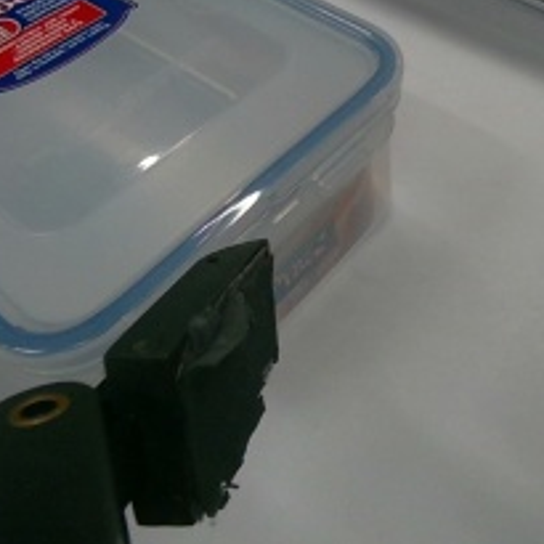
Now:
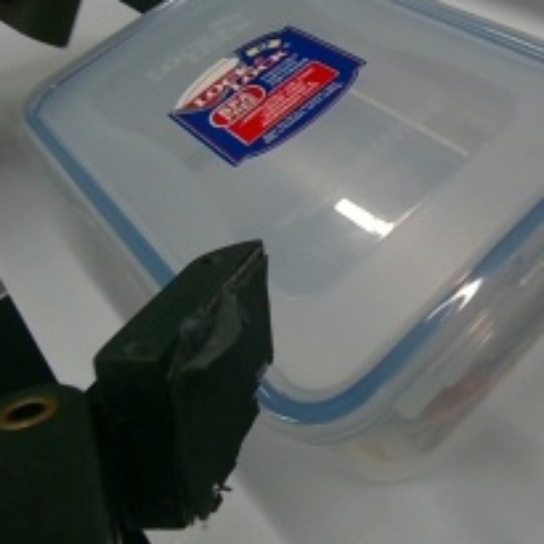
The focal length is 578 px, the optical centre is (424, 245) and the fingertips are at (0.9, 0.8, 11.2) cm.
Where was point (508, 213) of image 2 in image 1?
[268, 154]
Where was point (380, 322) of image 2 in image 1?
[132, 253]
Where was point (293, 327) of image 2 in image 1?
[32, 262]
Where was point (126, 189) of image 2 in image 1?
out of view
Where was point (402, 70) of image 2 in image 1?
[174, 14]
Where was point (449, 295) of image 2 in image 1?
[201, 227]
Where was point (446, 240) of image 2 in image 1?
[206, 176]
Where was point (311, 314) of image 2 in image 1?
[55, 249]
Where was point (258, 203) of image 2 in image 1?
[5, 140]
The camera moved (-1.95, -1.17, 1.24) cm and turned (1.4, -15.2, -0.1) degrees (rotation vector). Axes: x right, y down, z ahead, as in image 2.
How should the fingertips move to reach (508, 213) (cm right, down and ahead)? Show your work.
In image 1: (268, 154)
Lens distortion: small
Without the rotation = (268, 154) rotated by (-1.4, 15.2, 0.1) degrees = (425, 171)
Shift in x = 425 - 508 = -83 px
Pixels from centre = 425 - 424 = 1 px
Depth = (focal length * move right - pixels from centre * move ahead) / shift = (578 * (-1.95) - 1 * 1.24) / (-83) = (-1127.1 - 1.24) / (-83) = -1128.34 / (-83) = 13.6 cm
Right of the camera = (x - centre x) * depth / focal length = (508 - 424) * 13.6 / 578 = 2.0 cm
Down from the camera = (y - centre y) * depth / focal length = (213 - 245) * 13.6 / 578 = -0.8 cm
Offset = (right, down, depth) - fingertips = (2.0, -0.8, 13.6) - (0.9, 0.8, 11.2) = (1.1, -1.6, 2.4) cm
Between the fingers? no
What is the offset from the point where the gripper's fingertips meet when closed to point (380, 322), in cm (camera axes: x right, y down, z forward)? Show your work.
In image 1: (132, 253)
Lens distortion: small
Without the rotation = (132, 253) rotated by (-1.4, 15.2, 0.1) degrees = (305, 266)
Shift in x = 305 - 380 = -75 px
Pixels from centre = 305 - 424 = -119 px
Depth = (focal length * move right - pixels from centre * move ahead) / shift = (578 * (-1.95) - (-119) * 1.24) / (-75) = (-1127.1 - (-147.56)) / (-75) = -979.54 / (-75) = 13.1 cm
Right of the camera = (x - centre x) * depth / focal length = (380 - 424) * 13.1 / 578 = -1.0 cm
Down from the camera = (y - centre y) * depth / focal length = (322 - 245) * 13.1 / 578 = 1.7 cm
Offset = (right, down, depth) - fingertips = (-1.0, 1.7, 13.1) - (0.9, 0.8, 11.2) = (-1.9, 0.9, 1.9) cm
Between the fingers? no
